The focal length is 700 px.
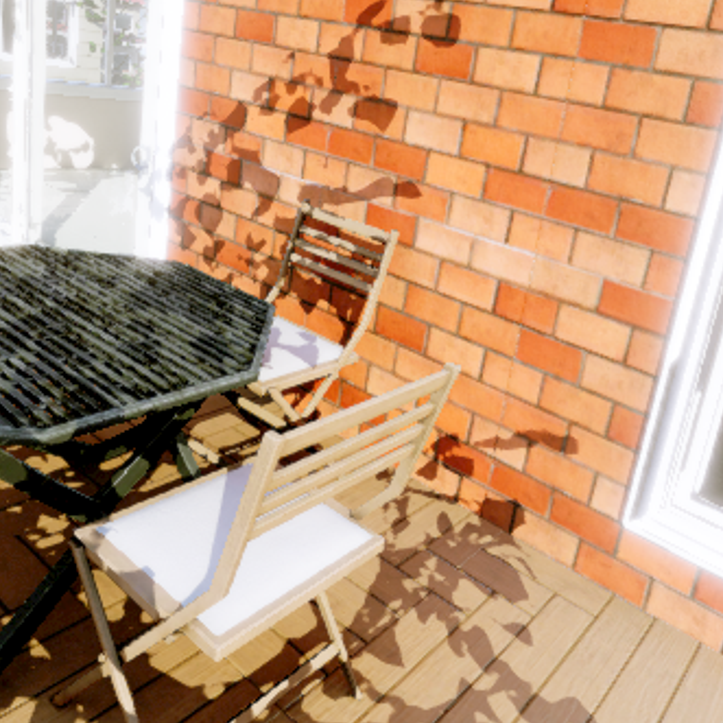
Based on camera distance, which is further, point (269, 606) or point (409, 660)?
point (409, 660)

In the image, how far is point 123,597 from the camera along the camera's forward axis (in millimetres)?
2156

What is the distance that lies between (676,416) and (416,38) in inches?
60.4

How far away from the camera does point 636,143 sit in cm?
188

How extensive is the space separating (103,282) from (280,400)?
631mm

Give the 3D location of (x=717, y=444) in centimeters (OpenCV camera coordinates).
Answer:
(177, 41, 331)

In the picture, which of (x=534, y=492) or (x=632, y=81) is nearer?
(x=632, y=81)

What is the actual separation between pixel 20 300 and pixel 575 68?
5.53 feet

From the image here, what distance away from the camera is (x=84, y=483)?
261cm

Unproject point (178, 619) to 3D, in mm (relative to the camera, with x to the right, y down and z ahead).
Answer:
(-308, 444, 1401)

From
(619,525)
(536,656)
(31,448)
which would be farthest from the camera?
(31,448)

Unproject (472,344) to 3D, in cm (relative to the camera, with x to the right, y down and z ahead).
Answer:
(41, -7, 246)

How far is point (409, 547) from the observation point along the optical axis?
2432 millimetres

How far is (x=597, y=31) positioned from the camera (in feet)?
6.16

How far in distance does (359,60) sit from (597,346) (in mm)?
1377

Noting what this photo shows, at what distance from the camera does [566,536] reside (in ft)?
7.78

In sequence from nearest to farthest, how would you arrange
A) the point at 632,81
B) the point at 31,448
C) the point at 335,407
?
the point at 632,81 < the point at 31,448 < the point at 335,407

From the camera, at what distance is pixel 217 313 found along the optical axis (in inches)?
83.7

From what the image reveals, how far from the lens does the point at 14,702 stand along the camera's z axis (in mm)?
1851

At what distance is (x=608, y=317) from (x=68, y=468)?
1.90 metres

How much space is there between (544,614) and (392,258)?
4.31ft

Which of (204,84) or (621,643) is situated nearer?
(621,643)

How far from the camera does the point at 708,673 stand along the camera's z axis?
2.02m
